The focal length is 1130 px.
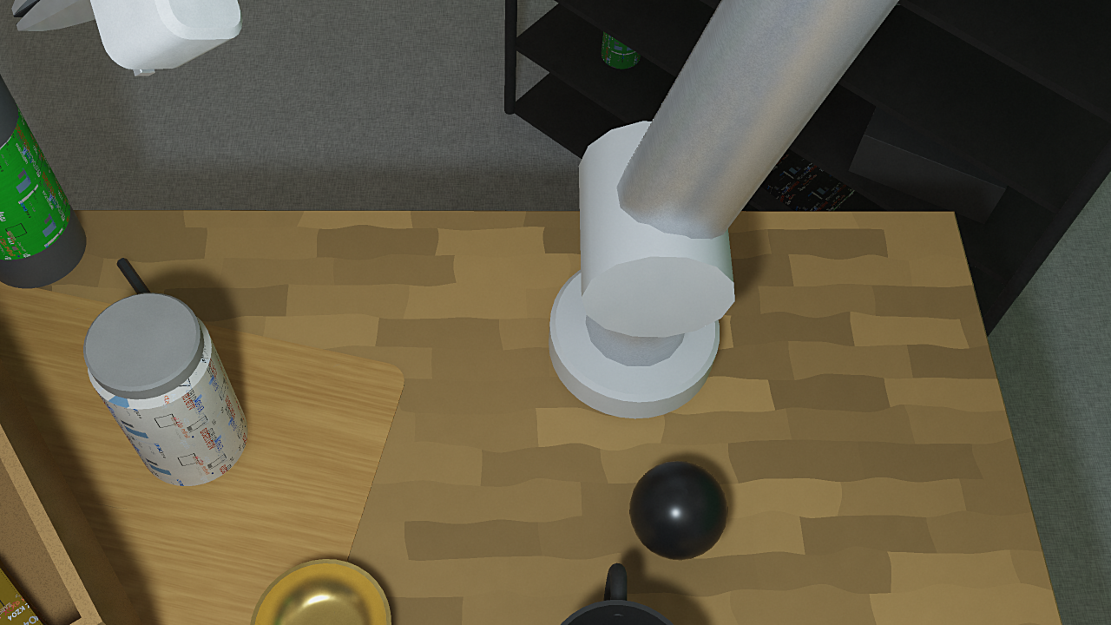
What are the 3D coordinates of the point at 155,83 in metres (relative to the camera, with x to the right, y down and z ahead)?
(-0.682, -0.390, 1.930)

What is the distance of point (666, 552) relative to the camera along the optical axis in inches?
29.62

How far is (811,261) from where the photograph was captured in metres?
0.925

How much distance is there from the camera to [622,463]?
825 millimetres

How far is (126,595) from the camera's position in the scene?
754 mm

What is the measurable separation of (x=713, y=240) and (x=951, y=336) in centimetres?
29.8

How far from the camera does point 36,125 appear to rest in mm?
1872

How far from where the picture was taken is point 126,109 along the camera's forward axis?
189.8 centimetres

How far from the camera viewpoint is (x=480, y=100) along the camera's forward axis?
194.2 centimetres

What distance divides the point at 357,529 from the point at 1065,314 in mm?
1359

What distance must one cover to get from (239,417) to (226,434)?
0.023m

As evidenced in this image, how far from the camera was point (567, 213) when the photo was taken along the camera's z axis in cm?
94.0

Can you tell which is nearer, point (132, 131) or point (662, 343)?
point (662, 343)

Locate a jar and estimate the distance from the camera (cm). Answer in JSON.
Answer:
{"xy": [166, 388], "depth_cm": 68.5}

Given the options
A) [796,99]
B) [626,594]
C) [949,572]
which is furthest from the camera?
[949,572]

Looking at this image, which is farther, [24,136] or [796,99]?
[24,136]

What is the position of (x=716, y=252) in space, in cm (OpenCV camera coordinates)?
(9.9, -3.7, 69.4)

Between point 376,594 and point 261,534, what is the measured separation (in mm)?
100
